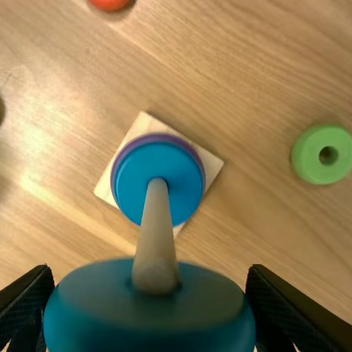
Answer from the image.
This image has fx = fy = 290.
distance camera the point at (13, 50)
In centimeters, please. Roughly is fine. About 24 centimeters.
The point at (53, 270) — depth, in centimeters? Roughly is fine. About 28 centimeters.
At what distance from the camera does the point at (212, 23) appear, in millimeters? About 246 millimeters.
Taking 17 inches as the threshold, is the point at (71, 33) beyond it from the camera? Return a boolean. False
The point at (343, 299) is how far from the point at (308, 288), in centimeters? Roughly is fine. About 4 centimeters.
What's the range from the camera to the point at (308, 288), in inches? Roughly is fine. About 12 inches.
